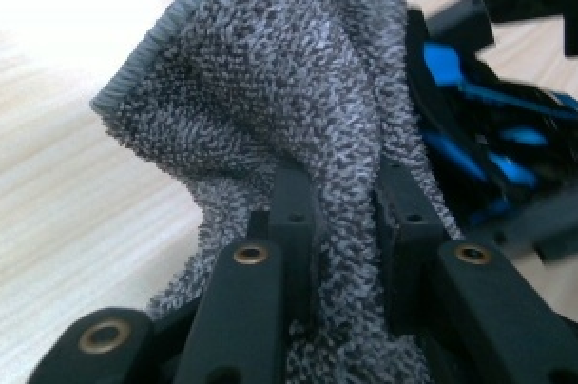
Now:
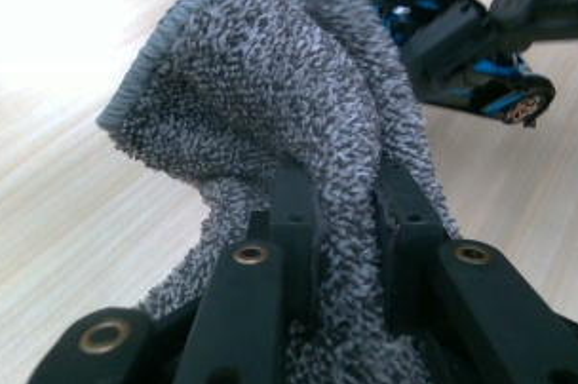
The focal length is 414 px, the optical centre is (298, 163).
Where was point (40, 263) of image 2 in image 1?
[61, 258]
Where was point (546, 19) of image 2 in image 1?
moved
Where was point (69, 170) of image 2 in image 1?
[104, 157]
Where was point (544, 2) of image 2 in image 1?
moved
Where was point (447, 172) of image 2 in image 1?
hidden
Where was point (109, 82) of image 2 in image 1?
hidden
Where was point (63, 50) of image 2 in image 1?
[112, 26]
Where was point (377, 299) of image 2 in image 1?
on the gripper
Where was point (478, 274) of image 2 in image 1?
on the gripper
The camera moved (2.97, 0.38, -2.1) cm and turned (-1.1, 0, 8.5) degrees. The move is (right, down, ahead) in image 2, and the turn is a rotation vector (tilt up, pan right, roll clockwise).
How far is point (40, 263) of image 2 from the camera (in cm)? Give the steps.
In image 1: (61, 258)
Lens distortion: small
Corrected for the turn = (61, 258) rotated by (1.1, 0, -8.5) degrees = (78, 283)
Shift in x = 78 − 40 = 38 px
Pixels from centre = 78 − 298 = -220 px
Depth = (focal length × move right − pixels from centre × move ahead) / shift = (414 × 2.97 − (-220) × (-2.1)) / 38 = (1229.58 − 462) / 38 = 767.58 / 38 = 20.2 cm
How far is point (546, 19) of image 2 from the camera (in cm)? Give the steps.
In image 1: it moved, so can't triangulate
Depth ≈ 12.1 cm
